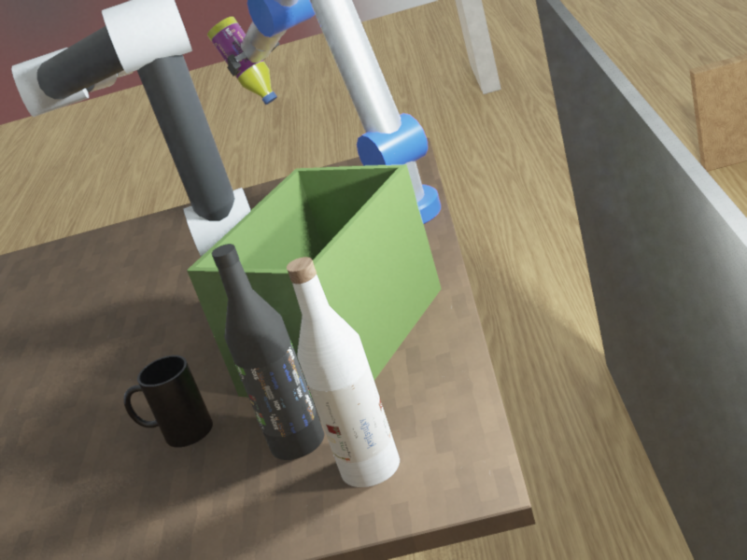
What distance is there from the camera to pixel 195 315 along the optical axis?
5.850 feet

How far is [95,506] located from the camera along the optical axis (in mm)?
1393

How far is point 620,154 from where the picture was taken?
1.59m

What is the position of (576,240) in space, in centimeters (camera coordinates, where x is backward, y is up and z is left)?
(-305.9, 11.7, -59.7)

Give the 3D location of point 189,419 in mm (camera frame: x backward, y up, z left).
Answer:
(-1440, -193, 255)

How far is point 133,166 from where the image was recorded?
4.68 metres

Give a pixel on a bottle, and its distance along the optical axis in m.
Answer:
[341, 385], 1.205 m

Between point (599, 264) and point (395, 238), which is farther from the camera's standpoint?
point (599, 264)

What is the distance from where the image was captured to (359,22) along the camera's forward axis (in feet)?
5.75

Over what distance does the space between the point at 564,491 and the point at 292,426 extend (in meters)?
1.01

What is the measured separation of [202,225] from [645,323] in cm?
76.4

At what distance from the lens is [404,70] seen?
4.82 metres

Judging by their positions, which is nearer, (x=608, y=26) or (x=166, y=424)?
(x=166, y=424)

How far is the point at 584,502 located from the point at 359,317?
928 mm

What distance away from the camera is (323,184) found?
161.9 centimetres

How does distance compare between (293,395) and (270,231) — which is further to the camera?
(270,231)

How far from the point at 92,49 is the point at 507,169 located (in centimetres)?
223.2

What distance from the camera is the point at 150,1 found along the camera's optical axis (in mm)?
1445
